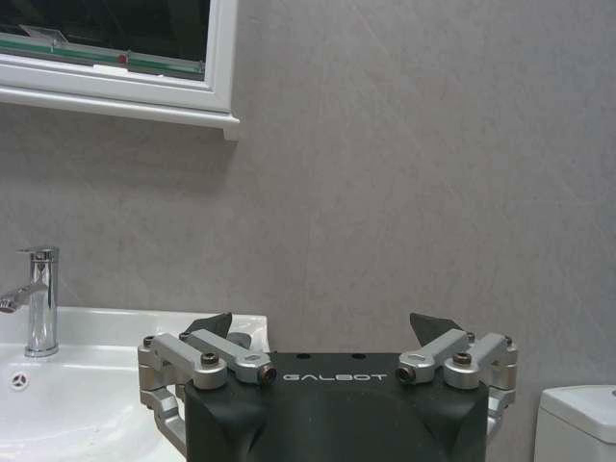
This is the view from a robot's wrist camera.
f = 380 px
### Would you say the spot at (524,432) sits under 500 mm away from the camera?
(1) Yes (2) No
(2)

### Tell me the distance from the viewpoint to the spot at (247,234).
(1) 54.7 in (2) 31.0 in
(2)

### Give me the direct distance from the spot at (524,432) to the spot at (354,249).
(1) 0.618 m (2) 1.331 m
(1)

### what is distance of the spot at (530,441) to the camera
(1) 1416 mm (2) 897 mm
(2)

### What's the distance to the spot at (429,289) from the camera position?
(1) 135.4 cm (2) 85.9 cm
(2)

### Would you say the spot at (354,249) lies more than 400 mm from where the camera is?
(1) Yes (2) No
(1)

